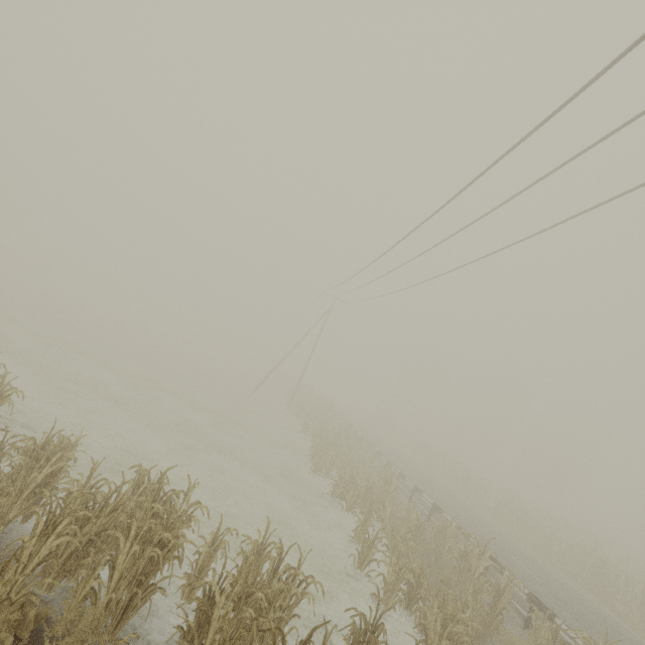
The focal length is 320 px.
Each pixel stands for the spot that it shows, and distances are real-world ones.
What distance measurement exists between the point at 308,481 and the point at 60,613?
41.9 feet

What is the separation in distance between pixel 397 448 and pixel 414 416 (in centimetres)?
2859

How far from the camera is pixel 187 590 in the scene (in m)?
5.96

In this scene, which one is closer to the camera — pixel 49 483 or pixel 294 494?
pixel 49 483

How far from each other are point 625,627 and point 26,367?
28.2 m

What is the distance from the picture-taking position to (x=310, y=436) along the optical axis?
2486 cm

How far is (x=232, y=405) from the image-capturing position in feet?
82.9

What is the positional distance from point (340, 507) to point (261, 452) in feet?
17.4

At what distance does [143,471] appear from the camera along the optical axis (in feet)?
21.3

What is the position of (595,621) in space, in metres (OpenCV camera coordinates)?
(10.43, 11.43, 12.34)

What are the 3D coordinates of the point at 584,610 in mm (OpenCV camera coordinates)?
(10517, 11571, 12969)

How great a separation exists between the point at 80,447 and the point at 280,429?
16.0 metres

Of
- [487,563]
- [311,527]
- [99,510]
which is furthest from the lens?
[311,527]

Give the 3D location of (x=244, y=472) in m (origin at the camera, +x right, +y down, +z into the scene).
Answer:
(-3.42, 6.55, 14.12)

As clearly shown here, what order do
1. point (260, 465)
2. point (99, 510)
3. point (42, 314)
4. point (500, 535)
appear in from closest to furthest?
point (99, 510)
point (260, 465)
point (500, 535)
point (42, 314)

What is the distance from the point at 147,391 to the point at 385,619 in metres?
16.6

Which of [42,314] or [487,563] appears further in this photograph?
[42,314]

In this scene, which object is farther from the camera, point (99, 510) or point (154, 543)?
point (99, 510)

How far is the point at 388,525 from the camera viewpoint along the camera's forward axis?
41.8 ft
